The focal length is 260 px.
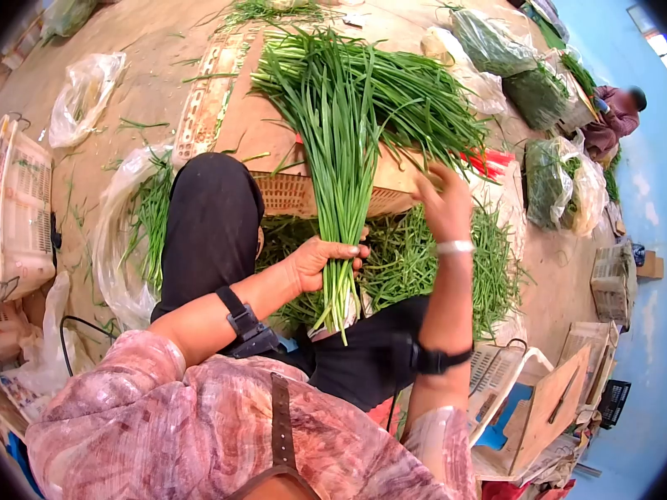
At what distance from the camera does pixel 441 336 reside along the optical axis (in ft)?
0.951

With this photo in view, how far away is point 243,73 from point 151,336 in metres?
0.491

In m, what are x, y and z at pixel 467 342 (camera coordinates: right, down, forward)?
(0.174, 0.120, 0.285)

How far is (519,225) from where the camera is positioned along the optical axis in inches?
39.46

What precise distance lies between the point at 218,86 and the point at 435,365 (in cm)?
62.3

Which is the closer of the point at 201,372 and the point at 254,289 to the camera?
the point at 201,372

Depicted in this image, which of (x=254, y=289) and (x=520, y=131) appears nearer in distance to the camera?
(x=254, y=289)

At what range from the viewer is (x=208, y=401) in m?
0.168

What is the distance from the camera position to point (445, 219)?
29.4 cm

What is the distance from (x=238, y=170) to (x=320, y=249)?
6.43 inches

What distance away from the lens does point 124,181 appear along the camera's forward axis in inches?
22.53

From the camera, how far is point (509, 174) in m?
1.009

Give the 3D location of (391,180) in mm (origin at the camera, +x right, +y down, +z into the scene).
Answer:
(107, -127, 447)

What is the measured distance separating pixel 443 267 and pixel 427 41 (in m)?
1.275

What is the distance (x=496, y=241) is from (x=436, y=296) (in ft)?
2.753

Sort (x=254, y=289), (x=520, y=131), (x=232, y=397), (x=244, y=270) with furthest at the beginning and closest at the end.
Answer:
(x=520, y=131), (x=244, y=270), (x=254, y=289), (x=232, y=397)

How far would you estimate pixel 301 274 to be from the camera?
356 millimetres

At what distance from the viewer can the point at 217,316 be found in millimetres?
297

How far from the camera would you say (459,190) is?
291 millimetres

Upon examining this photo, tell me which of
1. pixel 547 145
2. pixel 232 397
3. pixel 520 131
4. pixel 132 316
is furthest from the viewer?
pixel 520 131

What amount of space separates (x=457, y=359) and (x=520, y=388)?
35.11 inches

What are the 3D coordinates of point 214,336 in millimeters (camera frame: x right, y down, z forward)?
(-157, 113, 295)

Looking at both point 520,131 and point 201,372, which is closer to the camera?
point 201,372
